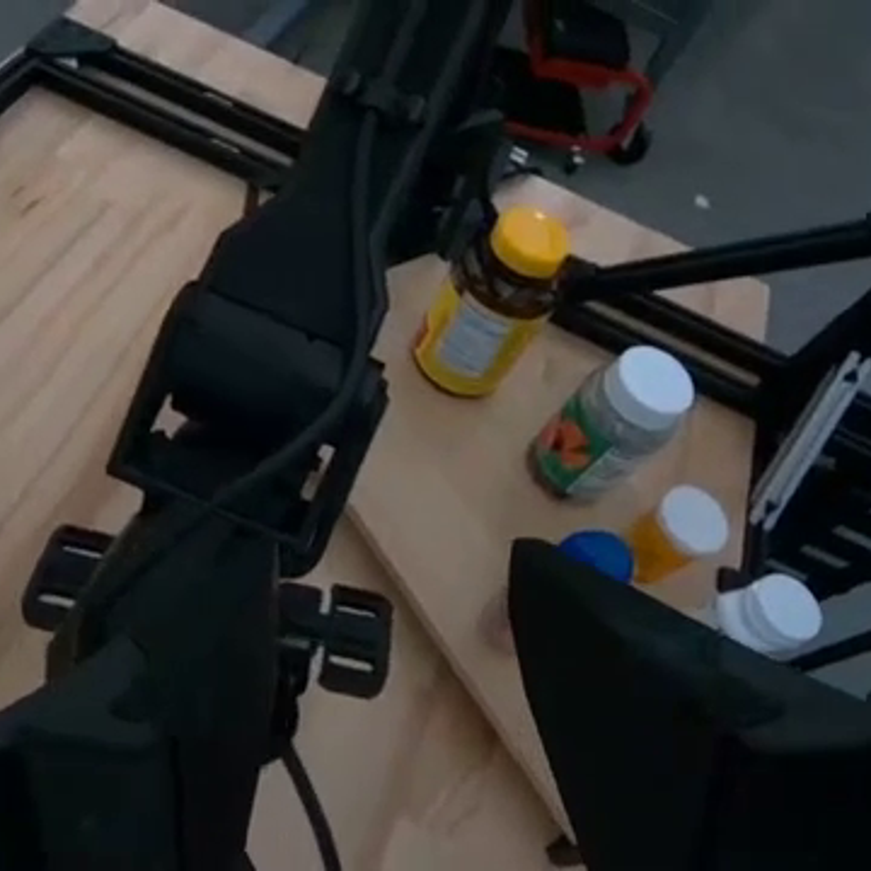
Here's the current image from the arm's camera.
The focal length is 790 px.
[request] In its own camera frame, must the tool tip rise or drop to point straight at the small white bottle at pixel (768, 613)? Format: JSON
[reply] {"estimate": "down"}
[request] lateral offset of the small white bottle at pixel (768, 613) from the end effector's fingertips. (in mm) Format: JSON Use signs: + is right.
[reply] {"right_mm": 237}
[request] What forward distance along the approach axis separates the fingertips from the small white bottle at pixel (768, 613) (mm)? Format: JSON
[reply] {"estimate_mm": 285}
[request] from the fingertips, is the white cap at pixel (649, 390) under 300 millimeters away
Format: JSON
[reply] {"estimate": false}
